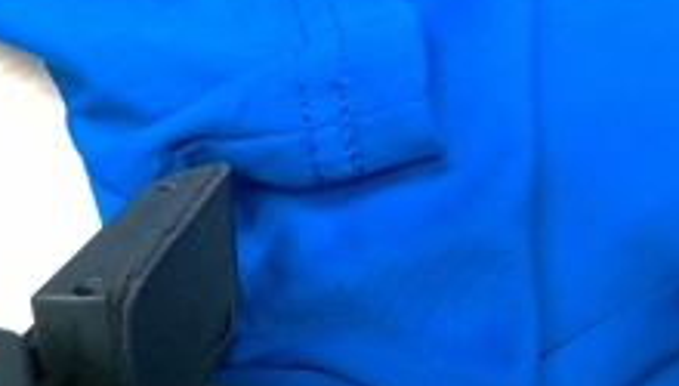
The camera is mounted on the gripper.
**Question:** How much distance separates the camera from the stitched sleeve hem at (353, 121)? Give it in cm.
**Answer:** 10.8 centimeters

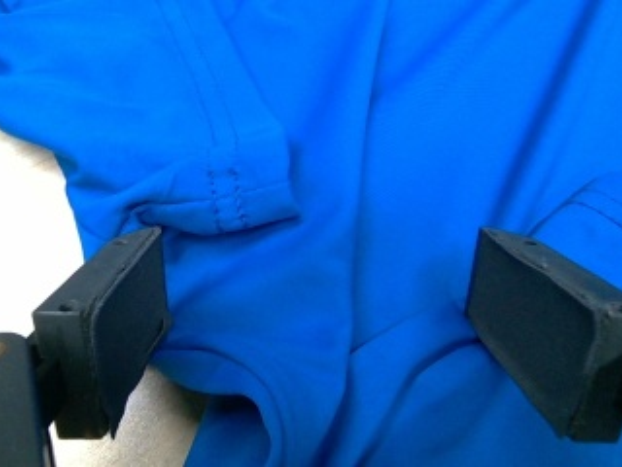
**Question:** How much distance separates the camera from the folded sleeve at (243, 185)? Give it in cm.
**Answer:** 11.4 centimeters

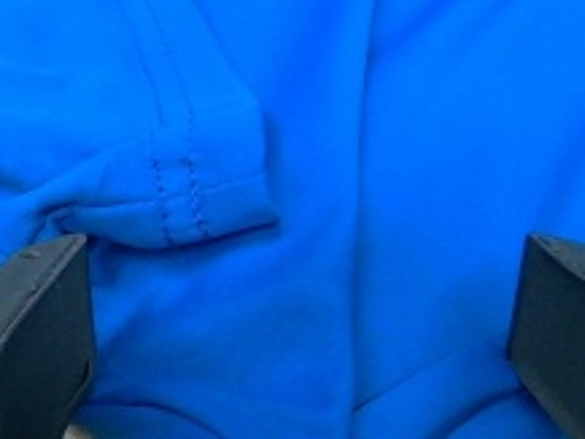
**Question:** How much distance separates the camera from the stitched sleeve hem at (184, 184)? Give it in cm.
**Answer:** 11.6 centimeters

